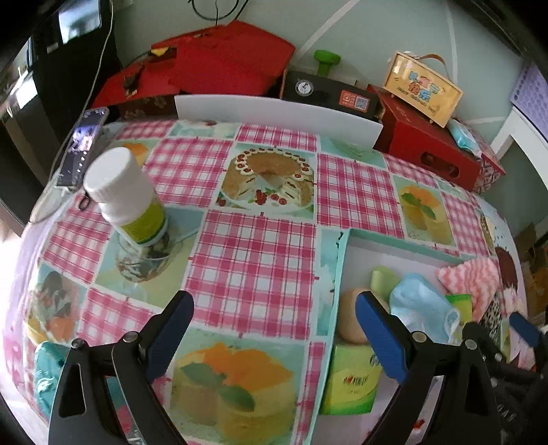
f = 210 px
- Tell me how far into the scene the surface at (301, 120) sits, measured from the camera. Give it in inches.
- Roughly 13.2 in.
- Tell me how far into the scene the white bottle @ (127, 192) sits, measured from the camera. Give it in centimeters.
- Roughly 13.6 cm.
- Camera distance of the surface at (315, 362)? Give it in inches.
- Roughly 6.3 in.
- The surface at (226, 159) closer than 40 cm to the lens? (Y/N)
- Y.
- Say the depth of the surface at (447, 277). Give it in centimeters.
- Roughly 19.1 cm.
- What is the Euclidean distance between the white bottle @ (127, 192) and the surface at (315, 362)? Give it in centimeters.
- Roughly 21.5 cm.
